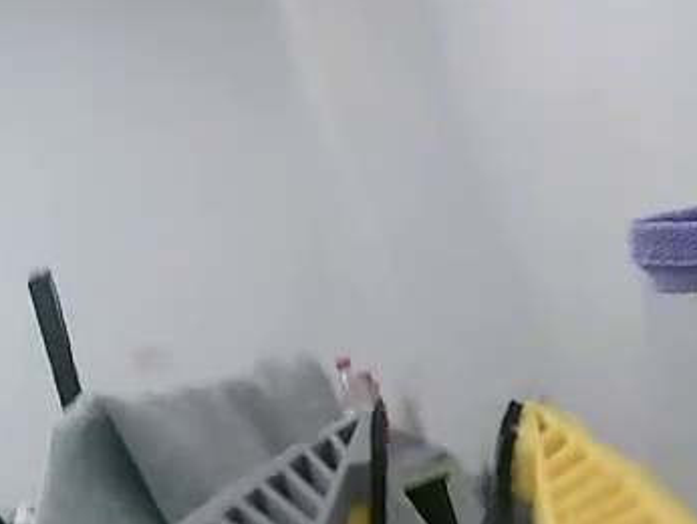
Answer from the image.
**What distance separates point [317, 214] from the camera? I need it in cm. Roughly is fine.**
187 cm

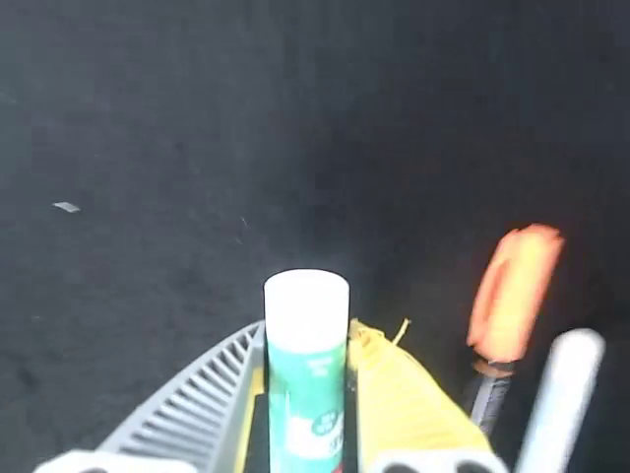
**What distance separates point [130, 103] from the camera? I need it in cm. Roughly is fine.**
14 cm

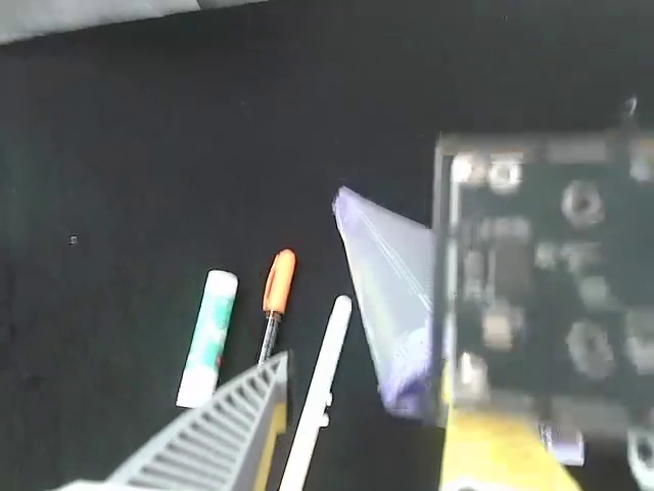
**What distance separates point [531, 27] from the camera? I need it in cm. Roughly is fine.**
36 cm

